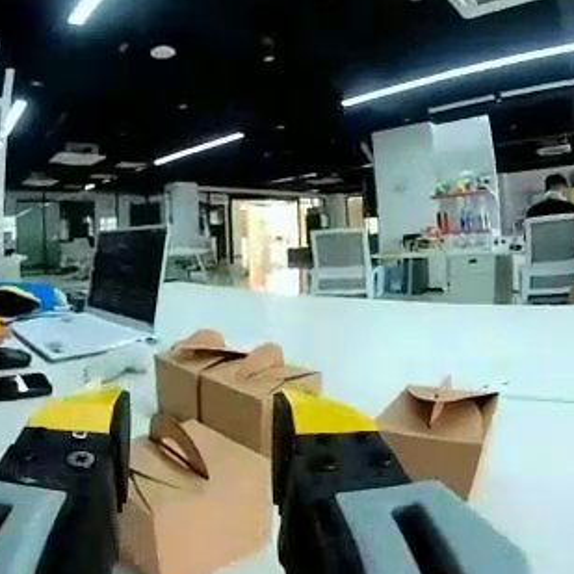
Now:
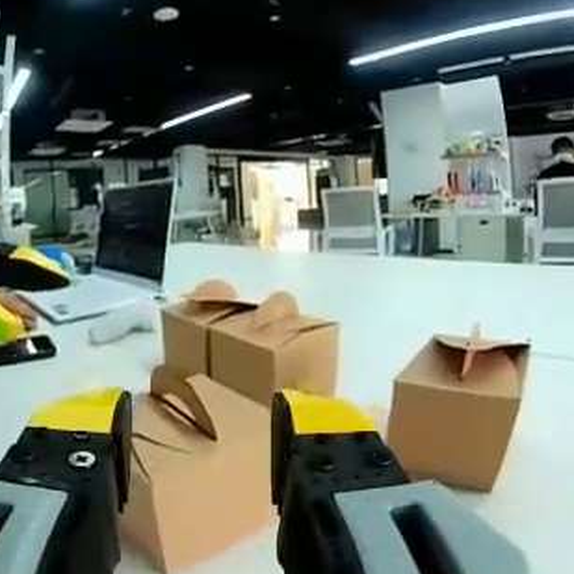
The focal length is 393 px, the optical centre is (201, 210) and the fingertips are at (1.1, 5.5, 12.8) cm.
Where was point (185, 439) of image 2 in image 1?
[180, 477]
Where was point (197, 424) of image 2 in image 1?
[191, 464]
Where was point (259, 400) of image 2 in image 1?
[246, 444]
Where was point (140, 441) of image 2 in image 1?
[139, 477]
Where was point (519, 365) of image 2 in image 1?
[486, 413]
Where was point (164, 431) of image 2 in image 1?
[161, 470]
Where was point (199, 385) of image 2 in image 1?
[192, 430]
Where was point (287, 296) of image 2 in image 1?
[273, 346]
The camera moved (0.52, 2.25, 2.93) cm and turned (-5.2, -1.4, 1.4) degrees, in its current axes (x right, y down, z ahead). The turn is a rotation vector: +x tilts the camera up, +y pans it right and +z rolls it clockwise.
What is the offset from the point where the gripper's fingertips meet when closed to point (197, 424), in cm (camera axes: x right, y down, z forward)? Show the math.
Same point in image 1: (191, 464)
Lens distortion: too large to triangulate
Estimated depth ≈ 19.6 cm
Right of the camera ≈ -0.2 cm
Down from the camera ≈ 12.0 cm
From the fingertips = (right, down, depth) - fingertips = (-0.2, 12.0, 19.6) - (1.1, 5.5, 12.8) = (-1.3, 6.5, 6.8) cm
Between the fingers? no
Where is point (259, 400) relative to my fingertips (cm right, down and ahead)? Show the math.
Same point in image 1: (246, 444)
Lens distortion: too large to triangulate
Estimated depth ≈ 32.9 cm
Right of the camera ≈ 5.3 cm
Down from the camera ≈ 17.5 cm
From the fingertips = (right, down, depth) - fingertips = (5.3, 17.5, 32.9) - (1.1, 5.5, 12.8) = (4.2, 12.0, 20.1) cm
Between the fingers? no
